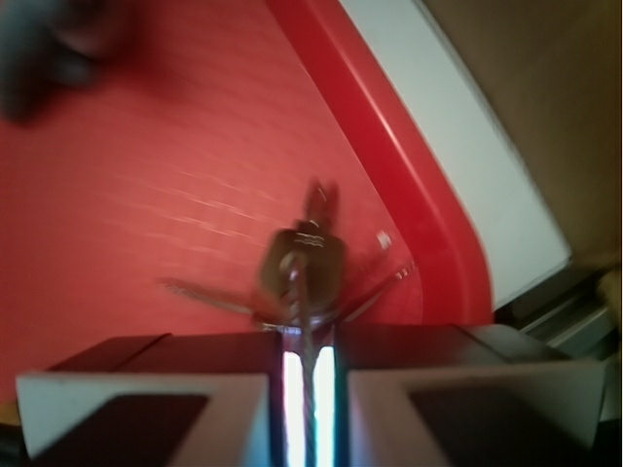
**Question:** How far does the camera sit from the spot at pixel (438, 317) (millimetres)? Format: JSON
**Answer:** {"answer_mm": 112}

**Question:** How far does the camera sit from the spot at pixel (20, 53) (millimetres)? Format: JSON
**Answer:** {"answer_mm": 100}

**Question:** How far does the camera sit from the spot at pixel (435, 186) (millimetres)? Format: JSON
**Answer:** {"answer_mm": 106}

**Question:** How far does the camera sit from the spot at pixel (378, 116) (millimetres)? Format: JSON
**Answer:** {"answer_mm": 108}

**Question:** How far does the camera sit from the spot at pixel (111, 60) (millimetres)? Format: JSON
**Answer:** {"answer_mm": 122}

**Question:** How far does the camera sit from the spot at pixel (36, 269) (millimetres)? Format: JSON
**Answer:** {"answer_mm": 113}

**Question:** How far would I have to move to get from the spot at pixel (111, 60) to the spot at pixel (438, 317) in a straight line (millimetres)? Format: JSON
**Answer:** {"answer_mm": 159}

